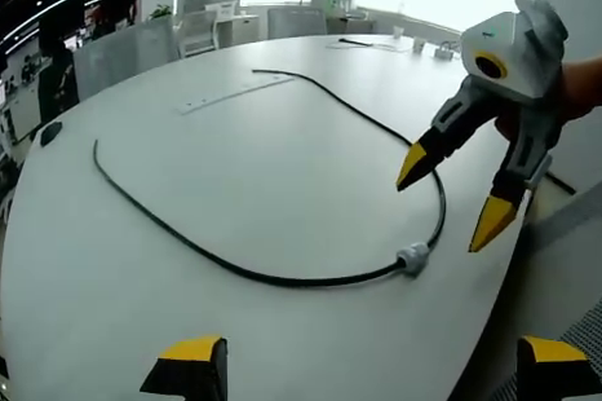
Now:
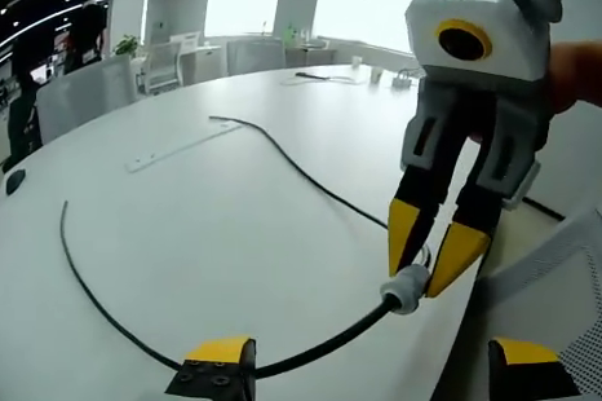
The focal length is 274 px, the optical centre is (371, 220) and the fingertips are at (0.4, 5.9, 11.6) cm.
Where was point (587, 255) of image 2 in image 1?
out of view
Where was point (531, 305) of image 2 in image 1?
[573, 253]
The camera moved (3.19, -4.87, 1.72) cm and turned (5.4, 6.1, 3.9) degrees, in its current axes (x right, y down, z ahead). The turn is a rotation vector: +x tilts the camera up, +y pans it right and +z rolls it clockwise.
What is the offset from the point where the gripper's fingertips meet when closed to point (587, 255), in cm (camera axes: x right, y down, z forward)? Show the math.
Same point in image 1: out of view, so can't triangulate
Estimated depth ≈ 21.6 cm
Right of the camera ≈ 22.1 cm
Down from the camera ≈ 3.6 cm
From the fingertips = (right, down, depth) - fingertips = (22.1, 3.6, 21.6) - (0.4, 5.9, 11.6) = (21.7, -2.3, 10.0) cm
If I closed now, would that point be between the fingertips? no
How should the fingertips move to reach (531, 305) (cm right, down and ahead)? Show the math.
Same point in image 1: (573, 253)
Lens distortion: too large to triangulate
Estimated depth ≈ 25.8 cm
Right of the camera ≈ 17.9 cm
Down from the camera ≈ 9.5 cm
From the fingertips = (right, down, depth) - fingertips = (17.9, 9.5, 25.8) - (0.4, 5.9, 11.6) = (17.5, 3.6, 14.2) cm
If I closed now, would that point be between the fingertips? no
